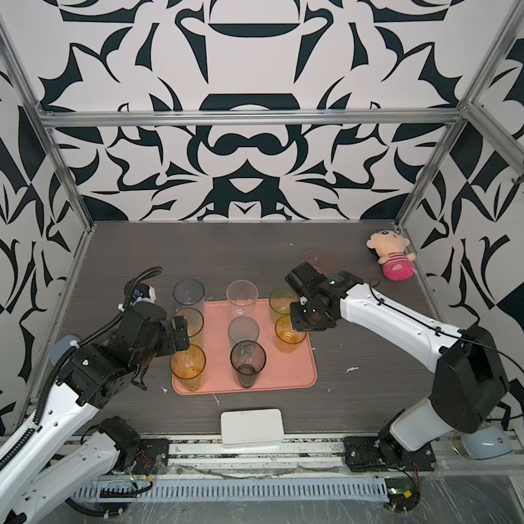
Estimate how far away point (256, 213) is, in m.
1.27
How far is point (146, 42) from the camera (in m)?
0.82
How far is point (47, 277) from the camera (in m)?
1.03
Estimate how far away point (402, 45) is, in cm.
83.4
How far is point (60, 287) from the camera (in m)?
1.11
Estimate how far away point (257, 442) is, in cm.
74.4
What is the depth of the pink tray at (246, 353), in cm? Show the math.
Edge pixels: (246, 312), (246, 394)
True size ≈ 20.9 cm
Apparent size = 394 − 312 = 82 px
Focal length ≈ 330 px
Distance = focal length × true size / apparent size = 330 × 20.9 / 82 = 84.1 cm
